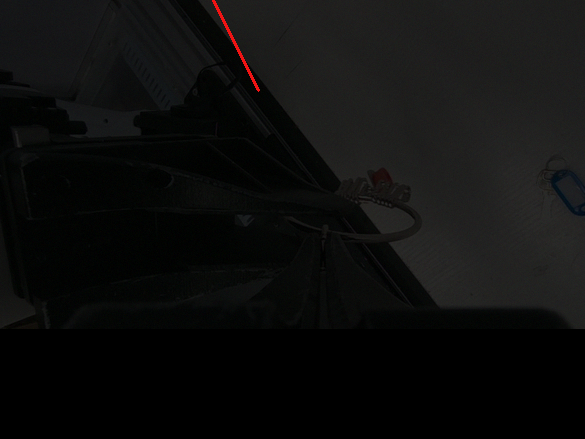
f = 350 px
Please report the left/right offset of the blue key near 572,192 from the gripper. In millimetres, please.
238 to the right
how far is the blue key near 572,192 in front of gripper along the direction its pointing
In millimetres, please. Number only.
132
